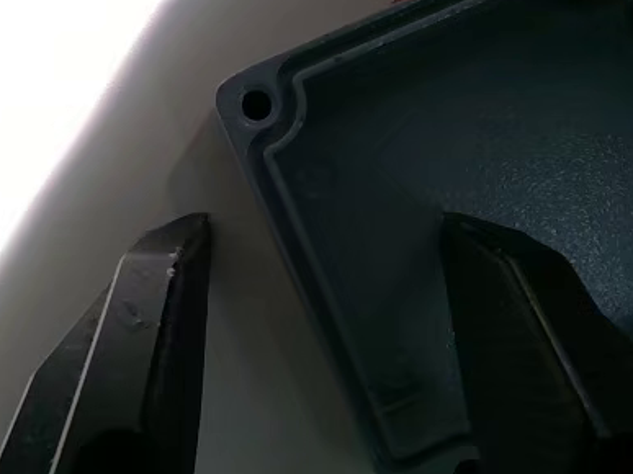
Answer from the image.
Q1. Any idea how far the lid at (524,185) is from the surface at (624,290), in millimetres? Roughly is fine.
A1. 23mm

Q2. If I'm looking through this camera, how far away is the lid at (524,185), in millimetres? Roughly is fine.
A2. 104mm

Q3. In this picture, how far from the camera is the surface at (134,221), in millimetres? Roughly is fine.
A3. 111mm

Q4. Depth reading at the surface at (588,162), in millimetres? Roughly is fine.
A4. 105mm

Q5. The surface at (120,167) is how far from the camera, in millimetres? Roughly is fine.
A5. 110mm

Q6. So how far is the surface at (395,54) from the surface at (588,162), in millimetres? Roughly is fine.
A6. 36mm

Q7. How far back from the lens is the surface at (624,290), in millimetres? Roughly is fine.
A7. 107mm

